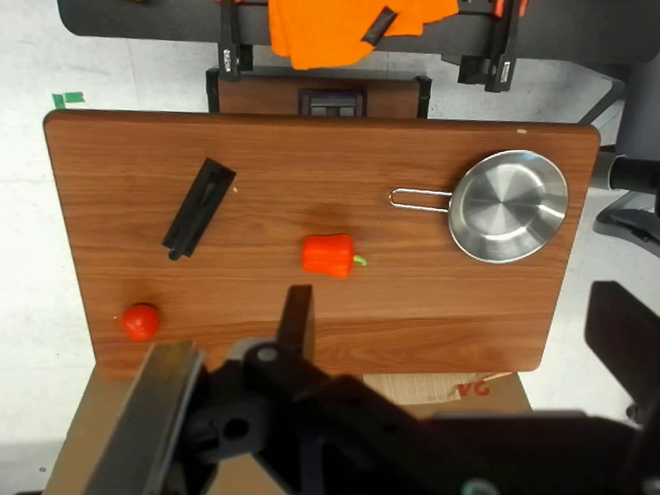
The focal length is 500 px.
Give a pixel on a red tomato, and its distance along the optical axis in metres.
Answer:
(141, 322), 0.602 metres

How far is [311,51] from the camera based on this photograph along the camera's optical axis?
48.3cm

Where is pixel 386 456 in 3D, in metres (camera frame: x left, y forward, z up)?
(-0.009, 0.078, -0.032)

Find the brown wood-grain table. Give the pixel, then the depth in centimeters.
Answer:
(232,295), 62.5 centimeters

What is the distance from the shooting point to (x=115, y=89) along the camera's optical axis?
122.4 cm

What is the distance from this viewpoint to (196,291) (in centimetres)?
62.0

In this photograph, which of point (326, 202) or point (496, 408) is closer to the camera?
point (326, 202)

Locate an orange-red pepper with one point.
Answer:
(328, 255)

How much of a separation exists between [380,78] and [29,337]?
1258mm

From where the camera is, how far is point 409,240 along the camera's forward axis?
23.37 inches

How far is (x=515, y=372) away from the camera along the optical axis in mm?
702

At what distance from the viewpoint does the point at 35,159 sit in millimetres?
1293

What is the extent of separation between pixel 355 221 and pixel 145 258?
0.246 metres

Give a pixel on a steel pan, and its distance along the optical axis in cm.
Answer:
(506,205), 56.8 cm

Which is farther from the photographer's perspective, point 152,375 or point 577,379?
point 577,379

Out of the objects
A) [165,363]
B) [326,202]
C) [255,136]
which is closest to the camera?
[165,363]

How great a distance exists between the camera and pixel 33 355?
5.182ft

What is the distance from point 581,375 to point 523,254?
1381 mm

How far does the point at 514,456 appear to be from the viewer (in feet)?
0.275

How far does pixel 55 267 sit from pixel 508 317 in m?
1.262

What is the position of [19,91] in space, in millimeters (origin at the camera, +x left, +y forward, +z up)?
(716, 1218, 363)
